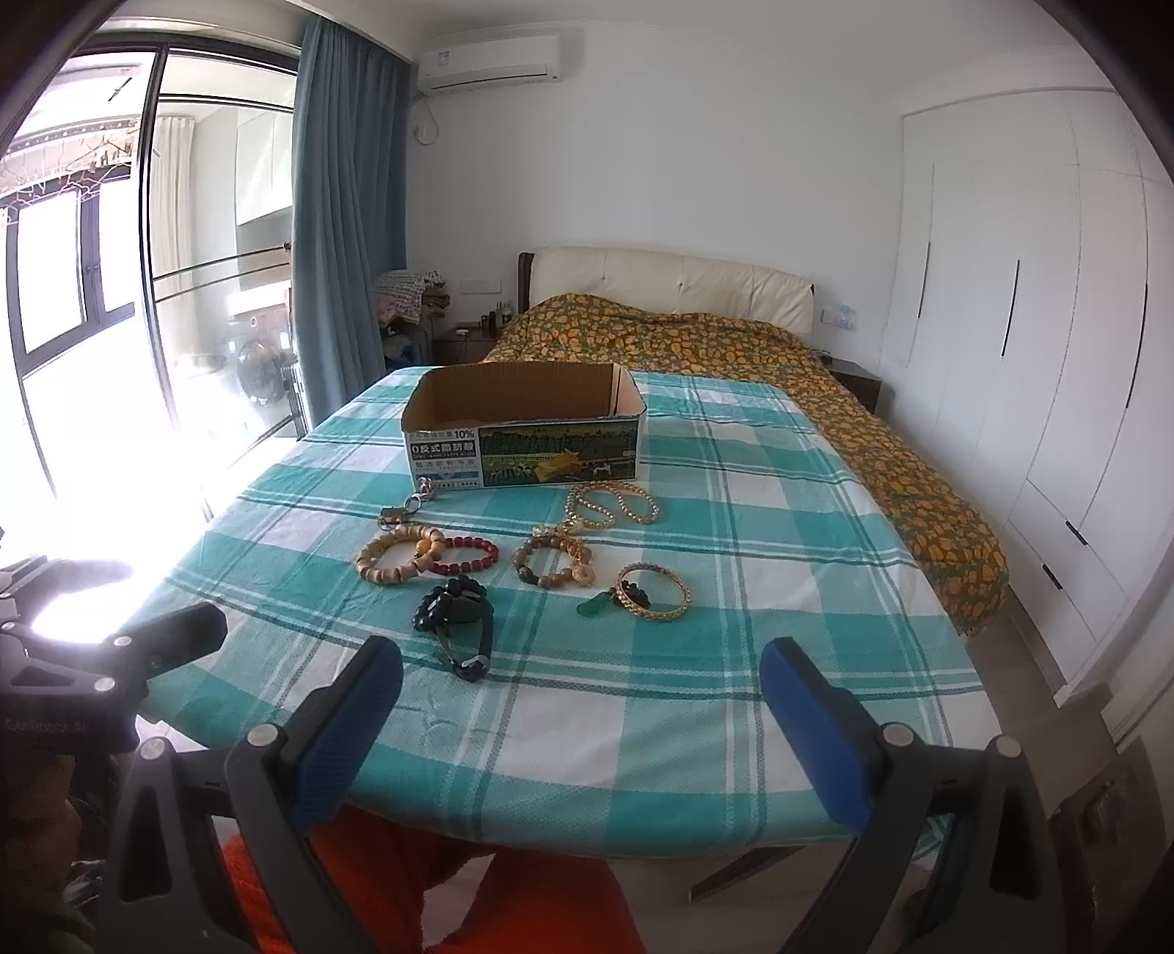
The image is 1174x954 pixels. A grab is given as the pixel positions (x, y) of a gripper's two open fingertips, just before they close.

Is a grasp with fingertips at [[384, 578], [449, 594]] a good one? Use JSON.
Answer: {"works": false, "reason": "finger_hits_object"}

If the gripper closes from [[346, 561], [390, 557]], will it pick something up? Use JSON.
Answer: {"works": true}

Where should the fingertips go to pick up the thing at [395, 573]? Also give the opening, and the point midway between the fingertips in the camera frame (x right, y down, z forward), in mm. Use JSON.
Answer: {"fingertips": [[406, 551], [453, 539]], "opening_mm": 50, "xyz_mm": [-147, 37, 431]}

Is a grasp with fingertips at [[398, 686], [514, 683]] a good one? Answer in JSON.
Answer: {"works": false, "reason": "slips"}

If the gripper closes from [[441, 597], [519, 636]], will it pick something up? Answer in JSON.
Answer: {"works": true}

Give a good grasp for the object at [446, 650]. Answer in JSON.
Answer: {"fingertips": [[404, 623], [511, 619]]}

